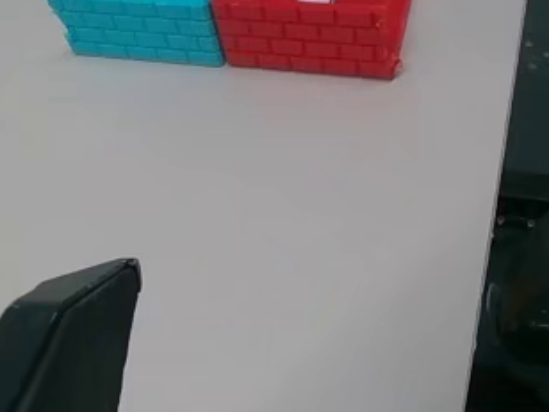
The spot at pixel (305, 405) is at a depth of 21.5 centimetres.
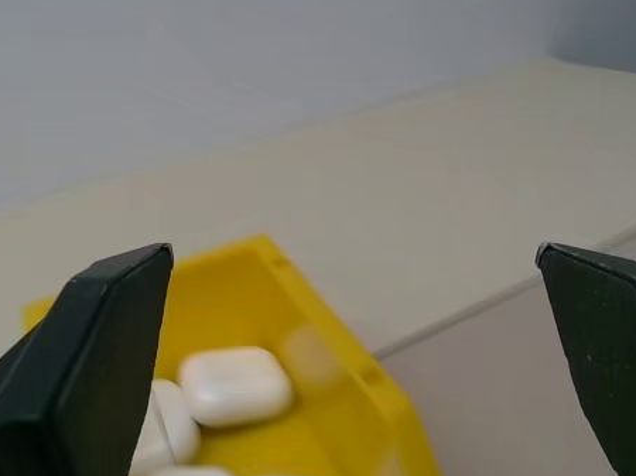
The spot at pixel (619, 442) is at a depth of 7.9 centimetres.
